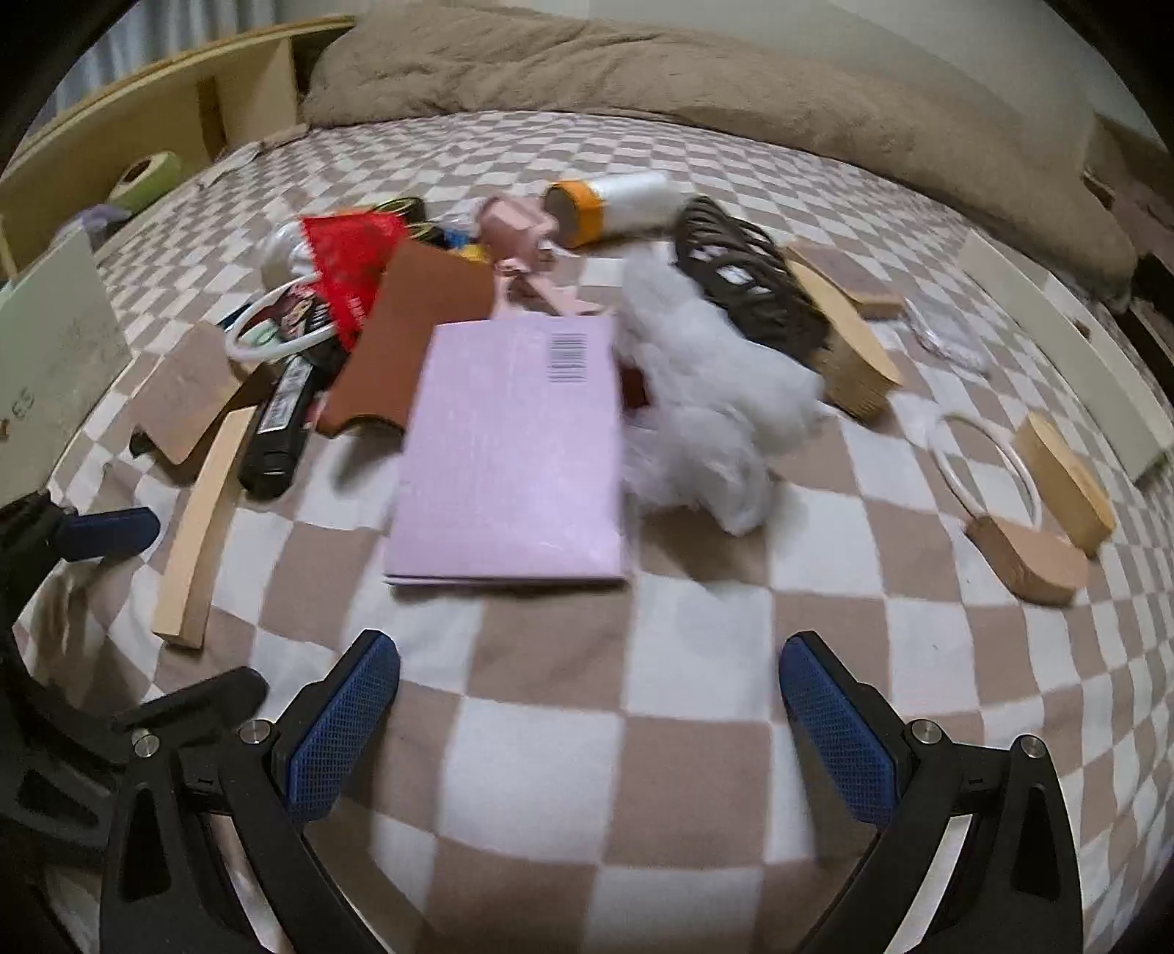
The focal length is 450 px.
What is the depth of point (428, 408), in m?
0.133
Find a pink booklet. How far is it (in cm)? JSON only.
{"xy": [511, 452], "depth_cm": 12.7}
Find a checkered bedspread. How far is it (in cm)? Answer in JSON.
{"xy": [588, 770], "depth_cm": 9.2}
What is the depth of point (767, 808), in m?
0.085
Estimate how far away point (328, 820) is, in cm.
7.7
